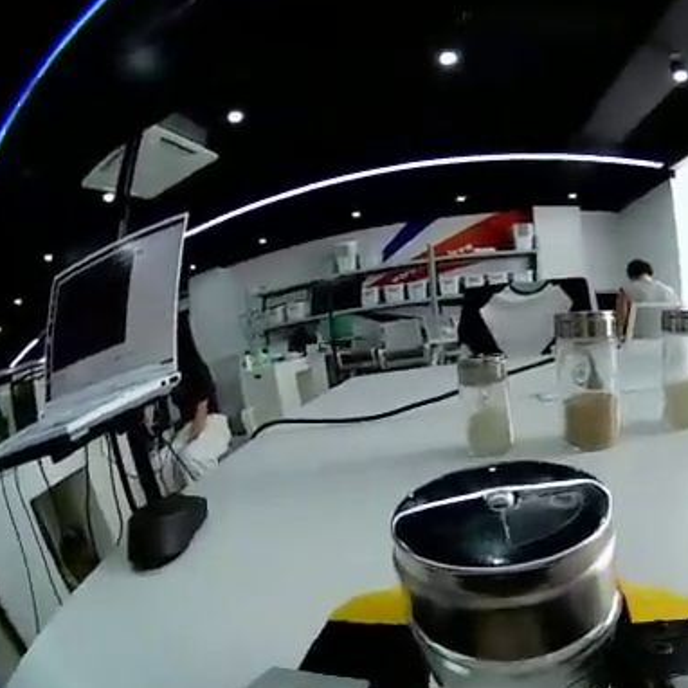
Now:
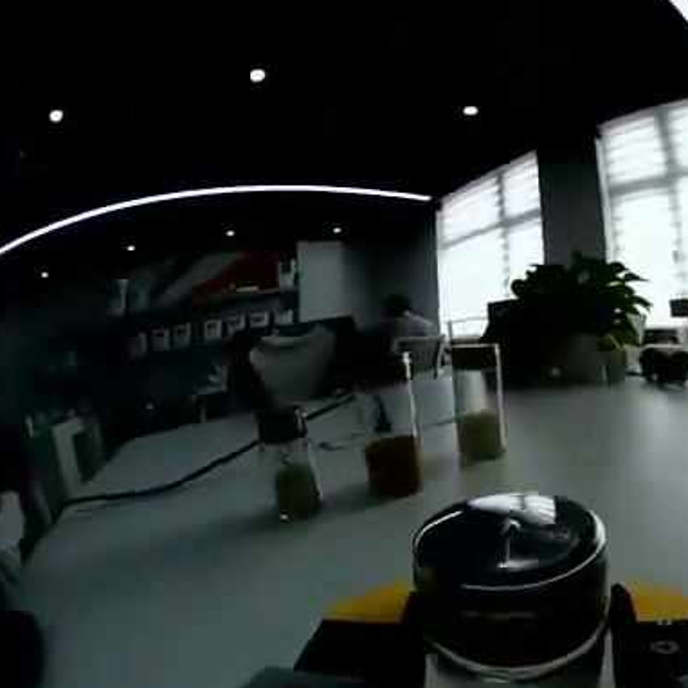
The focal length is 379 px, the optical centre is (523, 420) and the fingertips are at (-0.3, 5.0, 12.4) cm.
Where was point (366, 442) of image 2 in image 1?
[566, 395]
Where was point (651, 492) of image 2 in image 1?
out of view
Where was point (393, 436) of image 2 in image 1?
[593, 392]
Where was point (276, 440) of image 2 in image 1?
[474, 386]
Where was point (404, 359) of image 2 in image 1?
[607, 317]
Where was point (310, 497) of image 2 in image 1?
[500, 440]
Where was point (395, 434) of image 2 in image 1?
[597, 391]
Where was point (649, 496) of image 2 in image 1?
out of view
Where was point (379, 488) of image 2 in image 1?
[570, 440]
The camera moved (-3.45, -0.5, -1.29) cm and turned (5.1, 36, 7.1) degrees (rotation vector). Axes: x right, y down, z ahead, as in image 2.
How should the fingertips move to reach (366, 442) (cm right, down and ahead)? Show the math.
Same point in image 1: (566, 395)
Lens distortion: too large to triangulate
Estimated depth ≈ 30.4 cm
Right of the camera ≈ -13.4 cm
Down from the camera ≈ 1.8 cm
From the fingertips = (right, down, depth) − fingertips = (-13.4, 1.8, 30.4) − (-0.3, 5.0, 12.4) = (-13.1, -3.2, 18.0) cm
If I closed now, would that point be between the fingertips? no
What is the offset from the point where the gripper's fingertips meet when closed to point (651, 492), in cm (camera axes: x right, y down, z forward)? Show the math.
Same point in image 1: out of view, so can't triangulate
Estimated depth ≈ 30.6 cm
Right of the camera ≈ 10.9 cm
Down from the camera ≈ 6.1 cm
From the fingertips = (right, down, depth) − fingertips = (10.9, 6.1, 30.6) − (-0.3, 5.0, 12.4) = (11.2, 1.1, 18.2) cm
If I closed now, would that point be between the fingertips? no
